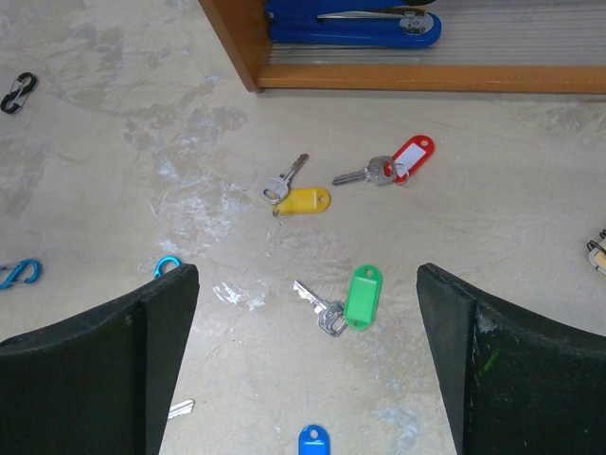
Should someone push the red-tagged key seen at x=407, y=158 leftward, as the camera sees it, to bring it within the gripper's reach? Yes
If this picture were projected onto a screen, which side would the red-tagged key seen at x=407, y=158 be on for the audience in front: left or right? Right
